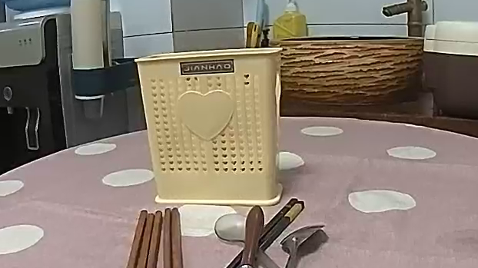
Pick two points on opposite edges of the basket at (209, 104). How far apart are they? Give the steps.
True size ≈ 13.2 cm
Opposite edges: (147, 127), (278, 126)
Size in pixels = √((278 - 147)² + (127 - 126)²) = 131 px
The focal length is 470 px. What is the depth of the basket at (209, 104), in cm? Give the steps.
Distance from the camera = focal length · true size / size in pixels = 470 · 13.2 / 131 = 47.4 cm
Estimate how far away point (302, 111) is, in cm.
99.2
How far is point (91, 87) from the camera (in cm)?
98.9
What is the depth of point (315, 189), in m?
0.520
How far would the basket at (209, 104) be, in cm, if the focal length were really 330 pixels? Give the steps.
Distance from the camera = focal length · true size / size in pixels = 330 · 13.2 / 131 = 33.3 cm
